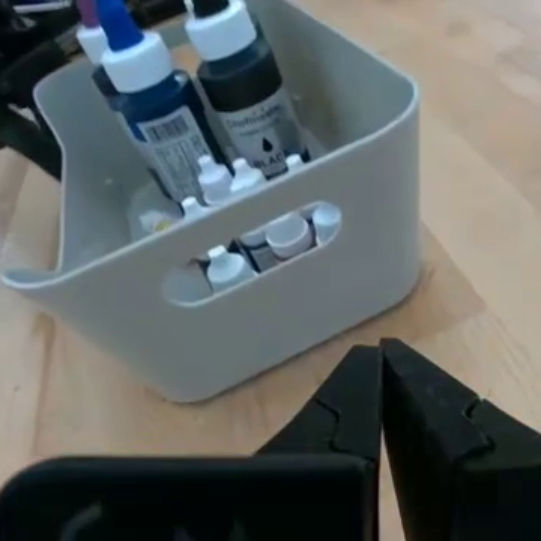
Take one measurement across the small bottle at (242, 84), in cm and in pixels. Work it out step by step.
Real size ≈ 3.5 cm
Opposite edges: (208, 99), (278, 69)
Apparent size = sqrt((278 - 208)^2 + (99 - 69)^2) = 76 px
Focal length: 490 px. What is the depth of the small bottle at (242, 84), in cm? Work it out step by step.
Distance = focal length * real size / apparent size = 490 * 3.5 / 76 = 22.6 cm
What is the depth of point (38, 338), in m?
0.25
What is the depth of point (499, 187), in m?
0.24
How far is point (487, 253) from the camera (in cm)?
21.0
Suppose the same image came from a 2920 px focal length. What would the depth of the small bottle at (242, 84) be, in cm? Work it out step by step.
Distance = focal length * real size / apparent size = 2920 * 3.5 / 76 = 134.5 cm
